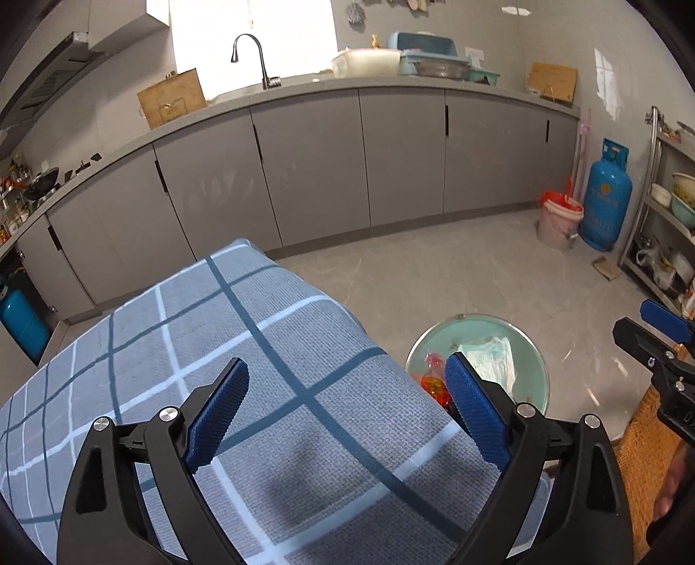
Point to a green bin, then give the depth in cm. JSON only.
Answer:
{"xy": [527, 347], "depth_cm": 32.4}

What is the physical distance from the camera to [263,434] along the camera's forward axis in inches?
7.66

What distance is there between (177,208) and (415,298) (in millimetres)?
1049

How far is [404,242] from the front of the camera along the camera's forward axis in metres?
1.264

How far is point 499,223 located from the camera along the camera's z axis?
133.7cm

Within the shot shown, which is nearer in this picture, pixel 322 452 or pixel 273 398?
pixel 322 452

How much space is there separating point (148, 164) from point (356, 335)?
3.611 ft

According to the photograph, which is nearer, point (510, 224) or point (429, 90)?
point (429, 90)

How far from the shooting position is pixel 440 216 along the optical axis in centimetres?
130.8

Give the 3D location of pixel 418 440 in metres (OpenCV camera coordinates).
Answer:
(0.057, 0.118, 0.174)

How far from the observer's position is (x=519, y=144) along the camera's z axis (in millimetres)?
1107

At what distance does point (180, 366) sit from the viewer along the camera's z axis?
0.830 feet

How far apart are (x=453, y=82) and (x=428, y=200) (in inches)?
23.89

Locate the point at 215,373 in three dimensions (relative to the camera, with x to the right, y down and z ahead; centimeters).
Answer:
(-13.3, 9.1, 24.5)

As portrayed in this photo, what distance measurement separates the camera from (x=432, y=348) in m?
0.382

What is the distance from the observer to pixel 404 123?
965 mm

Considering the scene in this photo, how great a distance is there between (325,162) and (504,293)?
899 mm

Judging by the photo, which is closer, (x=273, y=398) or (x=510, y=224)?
(x=273, y=398)

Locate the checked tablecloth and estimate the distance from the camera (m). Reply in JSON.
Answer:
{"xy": [208, 347], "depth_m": 0.271}
